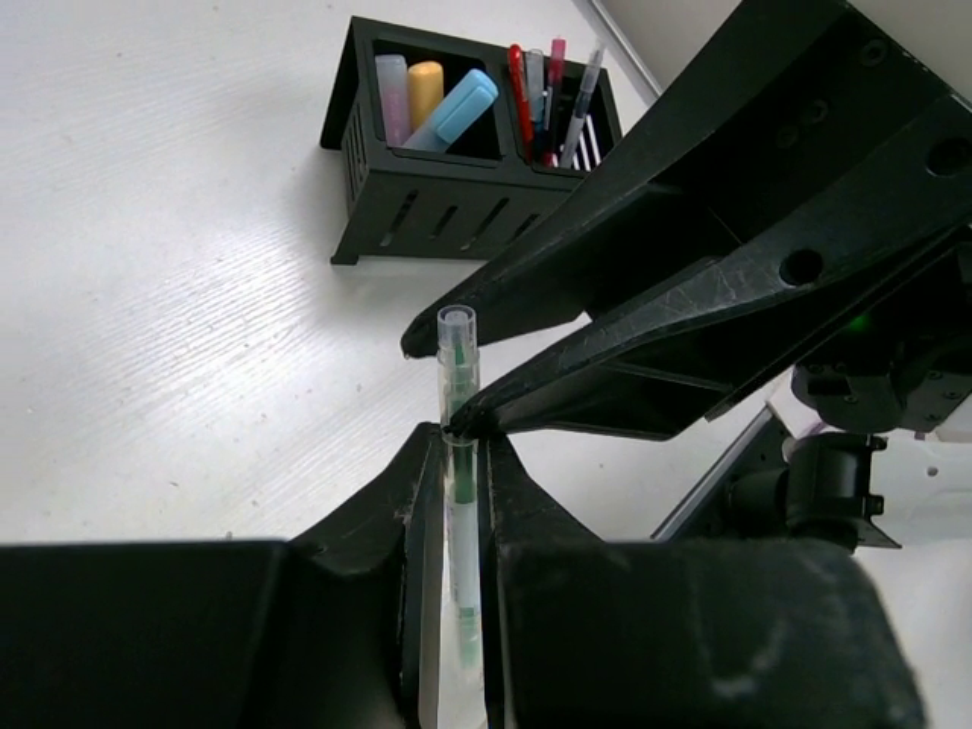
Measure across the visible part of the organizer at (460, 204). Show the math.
Real span ≈ 15.2 cm
Edges: (449, 37), (456, 258)
Span in pixels = sqrt((456 - 449)^2 + (258 - 37)^2) = 221 px
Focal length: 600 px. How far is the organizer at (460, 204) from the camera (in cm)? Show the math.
Depth = focal length * real span / span in pixels = 600 * 15.2 / 221 = 41.3 cm
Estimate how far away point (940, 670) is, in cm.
60.2
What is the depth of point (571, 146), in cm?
44.5
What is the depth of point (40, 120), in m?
0.39
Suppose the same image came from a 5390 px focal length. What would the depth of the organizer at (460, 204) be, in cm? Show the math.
Depth = focal length * real span / span in pixels = 5390 * 15.2 / 221 = 370.7 cm
